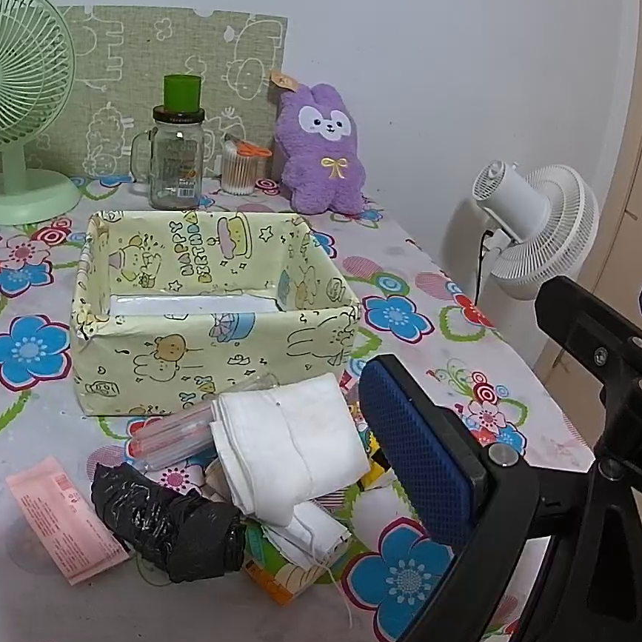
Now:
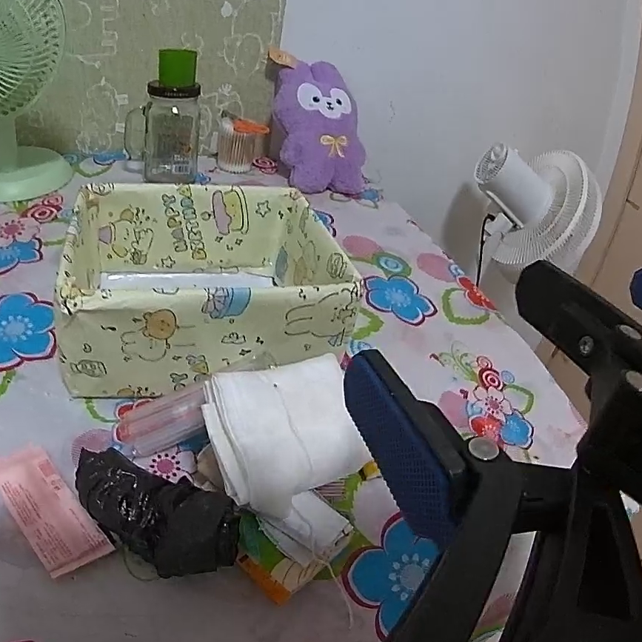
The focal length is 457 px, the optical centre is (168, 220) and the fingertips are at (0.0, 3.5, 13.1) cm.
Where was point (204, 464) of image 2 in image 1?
[212, 477]
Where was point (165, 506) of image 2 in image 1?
[176, 516]
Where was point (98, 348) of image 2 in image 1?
[112, 370]
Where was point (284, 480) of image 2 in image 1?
[287, 491]
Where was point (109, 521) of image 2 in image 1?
[123, 531]
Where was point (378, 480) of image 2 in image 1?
[378, 491]
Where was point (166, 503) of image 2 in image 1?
[177, 513]
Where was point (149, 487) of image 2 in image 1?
[161, 499]
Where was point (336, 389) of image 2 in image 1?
[336, 406]
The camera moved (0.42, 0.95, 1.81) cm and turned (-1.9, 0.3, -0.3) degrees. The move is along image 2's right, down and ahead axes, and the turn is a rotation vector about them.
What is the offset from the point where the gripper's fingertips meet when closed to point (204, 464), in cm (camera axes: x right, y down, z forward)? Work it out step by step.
In image 1: (212, 477)
Lens distortion: too large to triangulate
Estimated depth ≈ 23.4 cm
Right of the camera ≈ 2.1 cm
Down from the camera ≈ 13.9 cm
From the fingertips = (right, down, depth) - fingertips = (2.1, 13.9, 23.4) - (0.0, 3.5, 13.1) = (2.1, 10.4, 10.3) cm
Between the fingers? no
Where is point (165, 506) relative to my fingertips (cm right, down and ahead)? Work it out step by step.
In image 1: (176, 516)
Lens distortion: too large to triangulate
Estimated depth ≈ 19.9 cm
Right of the camera ≈ -0.1 cm
Down from the camera ≈ 14.5 cm
From the fingertips = (right, down, depth) - fingertips = (-0.1, 14.5, 19.9) - (0.0, 3.5, 13.1) = (-0.1, 11.0, 6.8) cm
Between the fingers? no
